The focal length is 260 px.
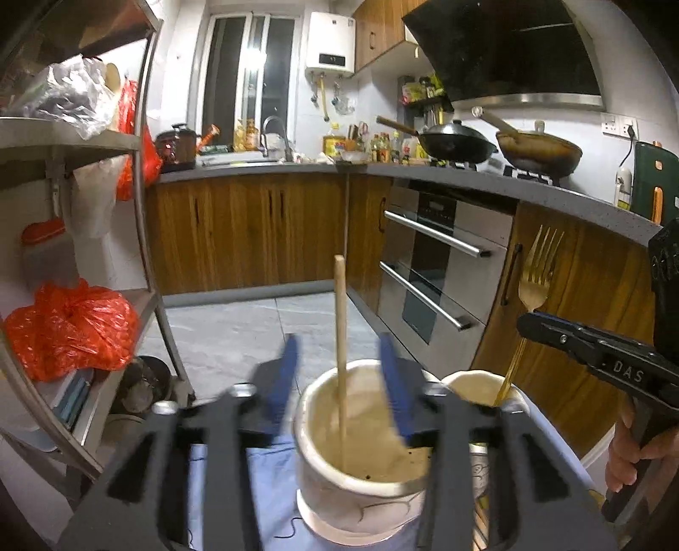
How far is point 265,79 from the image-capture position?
59.55 inches

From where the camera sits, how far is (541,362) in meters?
0.41

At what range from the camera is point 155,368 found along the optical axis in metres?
0.68

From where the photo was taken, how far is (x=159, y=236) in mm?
1167

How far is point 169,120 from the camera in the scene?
3.986 feet

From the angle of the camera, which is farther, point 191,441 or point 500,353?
point 500,353

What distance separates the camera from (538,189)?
37.0 cm

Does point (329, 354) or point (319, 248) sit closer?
point (329, 354)

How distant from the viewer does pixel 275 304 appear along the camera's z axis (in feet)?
4.84

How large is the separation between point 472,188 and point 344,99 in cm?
155.9

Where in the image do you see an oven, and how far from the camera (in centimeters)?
(441, 271), 74.2 centimeters

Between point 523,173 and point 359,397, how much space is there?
91.5cm

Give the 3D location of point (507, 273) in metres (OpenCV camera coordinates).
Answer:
(0.388, -0.011, 0.503)

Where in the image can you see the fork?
[539,271]

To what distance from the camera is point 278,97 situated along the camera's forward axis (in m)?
1.60

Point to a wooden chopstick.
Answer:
(340, 339)

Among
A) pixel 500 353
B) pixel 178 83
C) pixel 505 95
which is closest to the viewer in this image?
pixel 500 353

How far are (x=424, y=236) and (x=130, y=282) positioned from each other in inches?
52.37

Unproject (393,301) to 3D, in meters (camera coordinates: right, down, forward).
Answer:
(0.234, 0.098, 1.059)

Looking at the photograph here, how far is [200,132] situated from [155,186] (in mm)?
778
